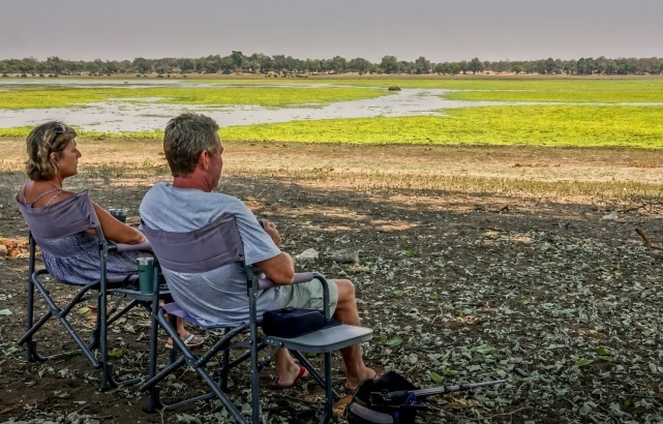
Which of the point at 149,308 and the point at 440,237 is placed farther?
the point at 440,237

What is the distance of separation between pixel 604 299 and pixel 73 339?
519cm

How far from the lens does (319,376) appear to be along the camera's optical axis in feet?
16.4

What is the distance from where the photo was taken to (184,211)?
4.46 meters

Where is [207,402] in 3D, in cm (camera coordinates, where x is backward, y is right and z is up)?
(-512, -84, -129)

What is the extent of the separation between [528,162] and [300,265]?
1483 cm

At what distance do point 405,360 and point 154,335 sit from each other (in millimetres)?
2102

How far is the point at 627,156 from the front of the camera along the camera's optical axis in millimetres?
24509

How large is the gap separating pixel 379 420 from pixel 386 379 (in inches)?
11.5

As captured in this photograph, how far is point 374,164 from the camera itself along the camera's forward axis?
22049mm

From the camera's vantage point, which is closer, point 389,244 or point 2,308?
point 2,308

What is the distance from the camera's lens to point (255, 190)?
51.7ft

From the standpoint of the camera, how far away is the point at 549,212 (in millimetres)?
13165

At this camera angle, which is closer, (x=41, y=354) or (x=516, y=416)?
(x=516, y=416)

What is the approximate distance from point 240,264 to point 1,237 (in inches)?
293

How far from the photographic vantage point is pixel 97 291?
6244 millimetres

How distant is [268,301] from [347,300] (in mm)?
630

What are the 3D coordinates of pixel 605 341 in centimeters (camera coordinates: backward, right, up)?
(-650, 236, -112)

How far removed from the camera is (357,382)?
5246 mm

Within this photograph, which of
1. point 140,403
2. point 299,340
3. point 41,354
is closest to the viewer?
point 299,340

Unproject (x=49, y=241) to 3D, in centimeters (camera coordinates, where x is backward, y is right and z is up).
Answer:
(-541, -201, -21)

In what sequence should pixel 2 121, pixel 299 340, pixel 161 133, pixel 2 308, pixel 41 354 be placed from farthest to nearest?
pixel 2 121 → pixel 161 133 → pixel 2 308 → pixel 41 354 → pixel 299 340

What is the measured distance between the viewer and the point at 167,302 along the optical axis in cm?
550
